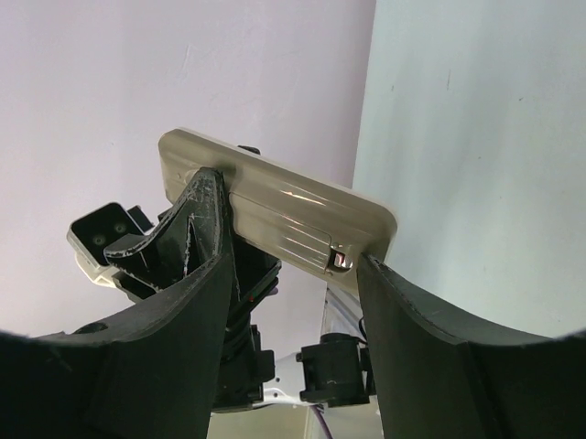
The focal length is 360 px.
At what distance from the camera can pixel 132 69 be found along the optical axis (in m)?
0.61

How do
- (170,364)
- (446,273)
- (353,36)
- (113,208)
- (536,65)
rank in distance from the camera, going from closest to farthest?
(170,364)
(113,208)
(536,65)
(446,273)
(353,36)

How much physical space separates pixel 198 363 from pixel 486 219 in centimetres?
37.1

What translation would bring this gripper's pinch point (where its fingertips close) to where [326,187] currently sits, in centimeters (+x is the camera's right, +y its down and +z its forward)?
(1.4, -3.1, 0.2)

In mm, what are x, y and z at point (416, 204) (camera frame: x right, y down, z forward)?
(169, -25, 508)

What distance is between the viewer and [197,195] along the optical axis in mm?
181

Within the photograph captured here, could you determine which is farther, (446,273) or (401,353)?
(446,273)

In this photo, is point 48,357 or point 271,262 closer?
point 48,357

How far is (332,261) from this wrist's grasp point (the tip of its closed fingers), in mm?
20

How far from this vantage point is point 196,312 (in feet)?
0.32

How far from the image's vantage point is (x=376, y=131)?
627 millimetres

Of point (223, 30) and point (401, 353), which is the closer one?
point (401, 353)

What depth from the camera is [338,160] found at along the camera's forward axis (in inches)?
29.06

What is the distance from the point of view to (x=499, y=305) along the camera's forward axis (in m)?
0.36

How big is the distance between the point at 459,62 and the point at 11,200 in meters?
0.72

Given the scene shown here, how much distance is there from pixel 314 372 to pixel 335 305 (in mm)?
315

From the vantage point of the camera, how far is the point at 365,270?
13.5cm

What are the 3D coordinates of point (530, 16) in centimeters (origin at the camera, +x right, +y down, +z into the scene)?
(22.6, -19.9, 34.3)

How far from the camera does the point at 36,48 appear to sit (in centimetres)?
56.8

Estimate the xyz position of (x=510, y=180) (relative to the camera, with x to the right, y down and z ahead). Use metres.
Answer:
(0.215, -0.042, 0.358)

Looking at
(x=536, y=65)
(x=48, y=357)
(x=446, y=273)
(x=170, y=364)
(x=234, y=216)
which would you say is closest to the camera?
(x=48, y=357)

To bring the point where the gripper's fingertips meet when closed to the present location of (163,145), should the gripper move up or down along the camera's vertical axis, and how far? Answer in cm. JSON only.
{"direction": "up", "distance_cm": 5.7}

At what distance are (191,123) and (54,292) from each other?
1.310ft

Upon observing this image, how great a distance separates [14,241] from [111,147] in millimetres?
232

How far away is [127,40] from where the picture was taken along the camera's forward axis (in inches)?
23.73

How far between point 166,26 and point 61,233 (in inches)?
16.11

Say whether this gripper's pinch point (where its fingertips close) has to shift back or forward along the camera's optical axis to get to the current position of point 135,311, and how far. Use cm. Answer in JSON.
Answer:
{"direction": "back", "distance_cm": 6.1}
